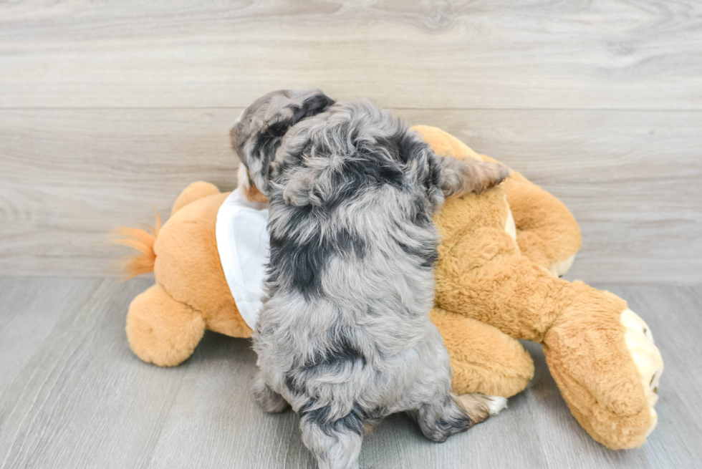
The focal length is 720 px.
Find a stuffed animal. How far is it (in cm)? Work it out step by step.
Pixel: (468, 302)
Edges: (124, 242), (649, 332)
Size in the image = √((649 - 124)² + (332 - 242)²) = 533 px
True size ≈ 43.0 cm
Depth = focal length × true size / size in the image = 720 × 43.0 / 533 = 58.1 cm
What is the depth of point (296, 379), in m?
0.513
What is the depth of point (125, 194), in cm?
73.3
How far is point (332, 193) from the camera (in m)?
0.509
